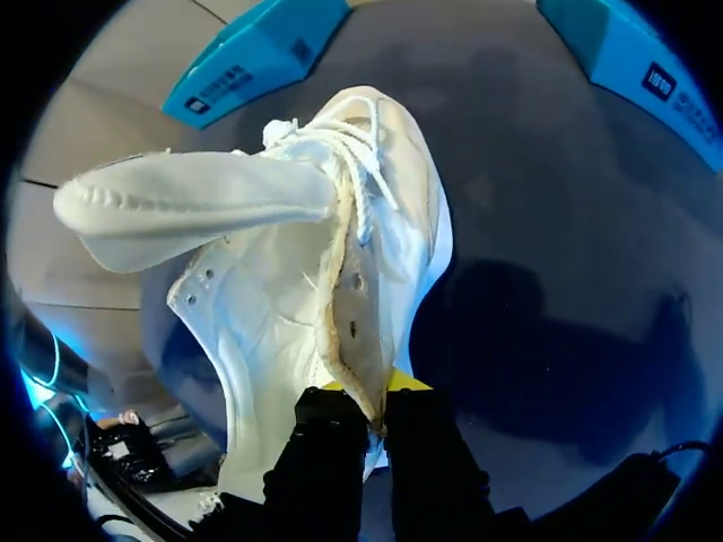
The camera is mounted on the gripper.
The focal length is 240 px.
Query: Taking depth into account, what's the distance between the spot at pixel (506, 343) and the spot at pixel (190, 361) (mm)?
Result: It's about 468 millimeters.
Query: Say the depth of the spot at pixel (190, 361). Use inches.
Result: Its depth is about 12.1 inches.
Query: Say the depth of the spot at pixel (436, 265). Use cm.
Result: Roughly 17.6 centimeters.
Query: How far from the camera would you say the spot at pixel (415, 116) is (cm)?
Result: The camera is 19.6 centimeters from the spot at pixel (415, 116).
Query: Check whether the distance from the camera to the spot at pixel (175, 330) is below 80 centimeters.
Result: yes
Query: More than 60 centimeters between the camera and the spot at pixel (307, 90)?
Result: no
